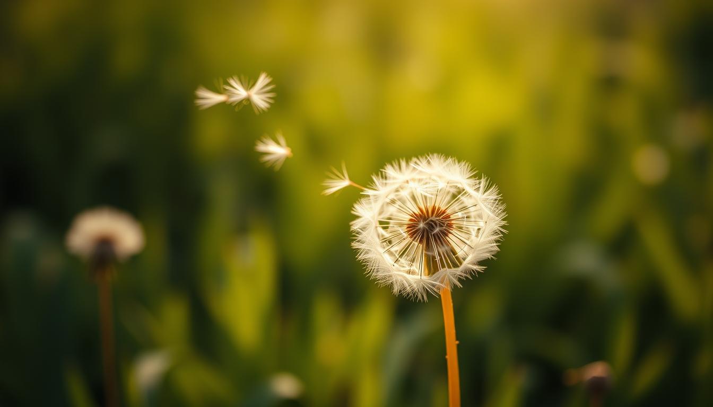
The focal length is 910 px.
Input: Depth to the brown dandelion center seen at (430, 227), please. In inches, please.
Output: ~10.7 in
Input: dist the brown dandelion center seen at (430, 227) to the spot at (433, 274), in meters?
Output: ~0.014 m
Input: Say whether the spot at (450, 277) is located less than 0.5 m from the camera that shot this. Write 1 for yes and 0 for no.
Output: 1
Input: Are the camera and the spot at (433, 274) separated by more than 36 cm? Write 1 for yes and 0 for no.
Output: 0
